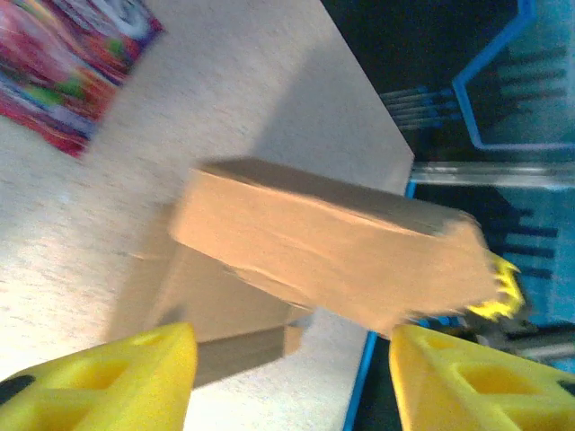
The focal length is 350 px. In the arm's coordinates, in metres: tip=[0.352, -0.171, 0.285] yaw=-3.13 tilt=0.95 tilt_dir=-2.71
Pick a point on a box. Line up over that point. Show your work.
Box: at (332, 247)
Where the gripper would land: (12, 230)
Error right in the picture: about 0.084 m
Error up in the picture: about 0.006 m (measured in the arm's xy plane; from this camera angle, the point appears below the landing spot)
Picture right, in the arm's axes = (cos(yaw), sin(yaw)) = (cos(-3.13), sin(-3.13)) = (-1.000, -0.012)
Picture up, in the arm's axes = (-sin(yaw), cos(yaw)) = (0.012, -1.000)
Move = error right * picture right + error up * picture up = 0.084 * (-1.000, -0.012) + 0.006 * (0.012, -1.000) = (-0.084, -0.007) m
New position = tip + move = (0.352, -0.171) + (-0.084, -0.007) = (0.268, -0.178) m
Distance to move = sqrt((-0.084)^2 + (-0.007)^2) = 0.084 m
Lined up before moving (within 0.02 m)? 0.084 >= 0.02, so no
